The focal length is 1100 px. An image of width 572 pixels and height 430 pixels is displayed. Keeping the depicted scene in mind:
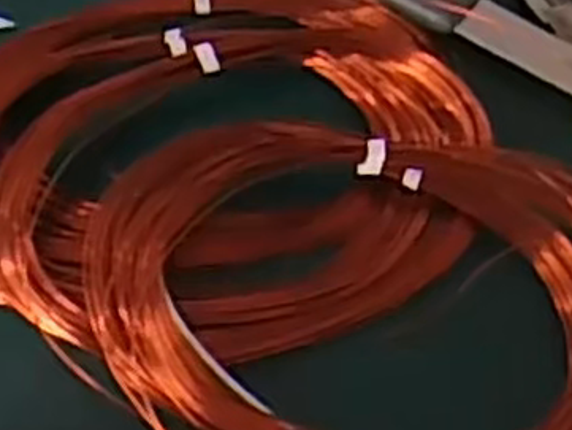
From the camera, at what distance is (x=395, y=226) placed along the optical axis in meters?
0.36

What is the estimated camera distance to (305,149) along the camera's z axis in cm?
34.7

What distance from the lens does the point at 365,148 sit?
0.35 meters

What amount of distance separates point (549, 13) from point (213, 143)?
134 millimetres

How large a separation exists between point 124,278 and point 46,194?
4.6cm

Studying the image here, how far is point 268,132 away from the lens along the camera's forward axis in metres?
0.35

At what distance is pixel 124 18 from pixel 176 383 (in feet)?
0.49

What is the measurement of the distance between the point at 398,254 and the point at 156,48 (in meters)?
0.12

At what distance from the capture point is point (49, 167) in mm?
366

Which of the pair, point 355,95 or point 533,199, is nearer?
point 533,199

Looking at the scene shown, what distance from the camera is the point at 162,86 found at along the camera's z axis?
1.244 ft

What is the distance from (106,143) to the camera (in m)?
0.37

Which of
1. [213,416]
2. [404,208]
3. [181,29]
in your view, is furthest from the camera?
[181,29]

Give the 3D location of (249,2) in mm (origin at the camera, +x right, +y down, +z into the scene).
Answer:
(-13, -77, 403)

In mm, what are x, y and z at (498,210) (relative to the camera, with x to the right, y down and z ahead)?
(67, -2, 345)

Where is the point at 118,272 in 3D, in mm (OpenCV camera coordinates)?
(-51, 17, 338)

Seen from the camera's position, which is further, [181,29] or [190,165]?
[181,29]

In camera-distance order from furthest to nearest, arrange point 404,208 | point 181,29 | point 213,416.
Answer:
1. point 181,29
2. point 404,208
3. point 213,416

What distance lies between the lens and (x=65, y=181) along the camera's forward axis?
0.37 meters

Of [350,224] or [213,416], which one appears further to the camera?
[350,224]

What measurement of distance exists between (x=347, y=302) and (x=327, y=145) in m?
0.05

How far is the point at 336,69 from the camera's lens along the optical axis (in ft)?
1.24
